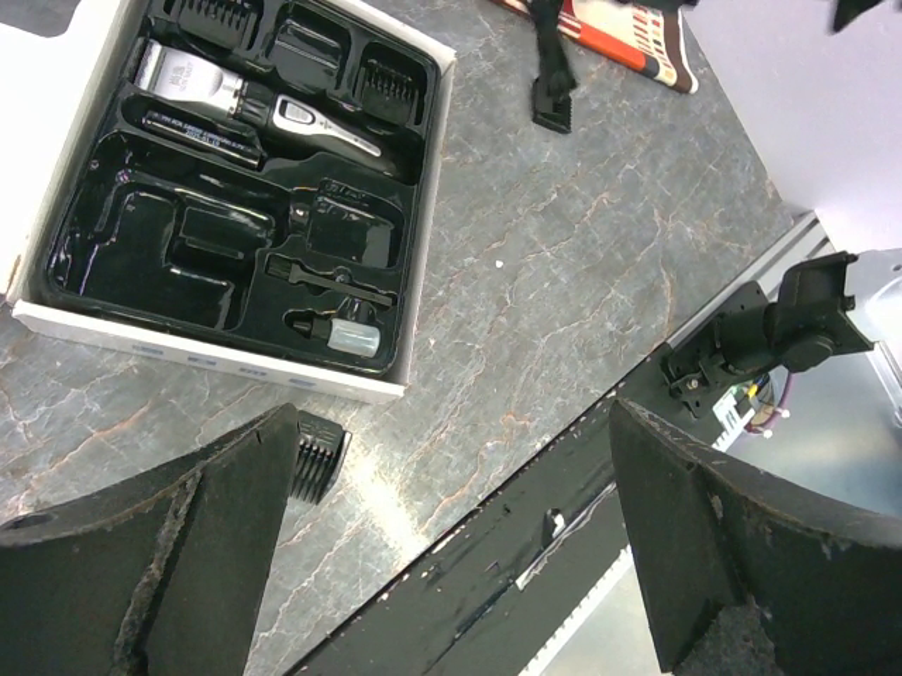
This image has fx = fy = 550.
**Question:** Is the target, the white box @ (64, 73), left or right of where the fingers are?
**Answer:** left

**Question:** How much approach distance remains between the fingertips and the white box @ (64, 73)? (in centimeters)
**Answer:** 21.6cm

